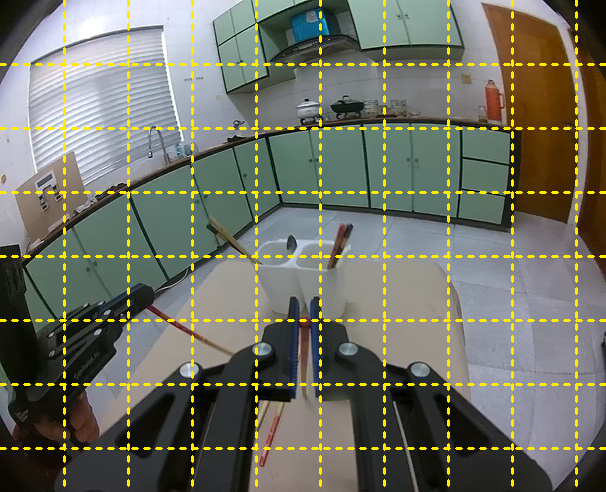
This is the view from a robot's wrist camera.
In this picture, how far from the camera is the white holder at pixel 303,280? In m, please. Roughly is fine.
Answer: The depth is 0.4 m.
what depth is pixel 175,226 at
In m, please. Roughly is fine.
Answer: Approximately 1.4 m.
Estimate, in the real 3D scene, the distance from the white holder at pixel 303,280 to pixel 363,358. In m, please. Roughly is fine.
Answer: Straight line: 0.3 m.
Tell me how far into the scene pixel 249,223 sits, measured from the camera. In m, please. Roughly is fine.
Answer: Around 2.1 m.
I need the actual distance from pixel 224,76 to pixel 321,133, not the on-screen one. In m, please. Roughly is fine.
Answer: I'd say 1.4 m.
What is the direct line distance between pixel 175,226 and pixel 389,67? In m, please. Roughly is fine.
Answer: About 2.2 m.
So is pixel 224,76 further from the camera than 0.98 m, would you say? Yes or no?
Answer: yes
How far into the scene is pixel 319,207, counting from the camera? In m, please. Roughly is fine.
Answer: 2.2 m, roughly.
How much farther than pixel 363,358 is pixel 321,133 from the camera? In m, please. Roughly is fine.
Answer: 1.7 m behind.
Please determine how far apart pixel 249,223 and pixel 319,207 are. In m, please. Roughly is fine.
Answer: roughly 0.7 m
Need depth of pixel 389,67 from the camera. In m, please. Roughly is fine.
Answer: About 1.5 m.
